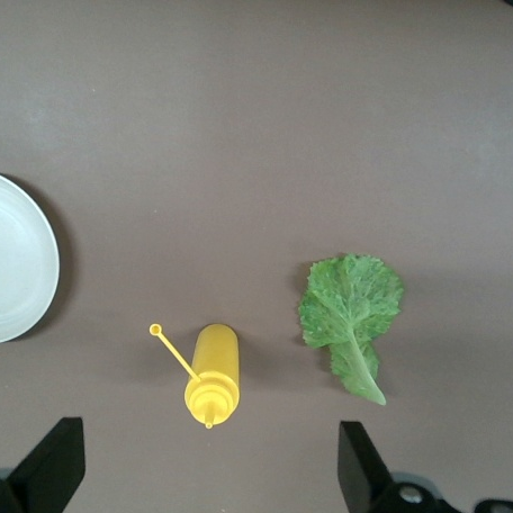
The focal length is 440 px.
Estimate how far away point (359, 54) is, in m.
0.450
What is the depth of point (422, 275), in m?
0.494
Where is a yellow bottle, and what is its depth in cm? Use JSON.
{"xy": [212, 388], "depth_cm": 36.9}
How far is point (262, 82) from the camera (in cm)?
45.7
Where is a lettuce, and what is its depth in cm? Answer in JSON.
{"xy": [351, 297], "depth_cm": 48.2}
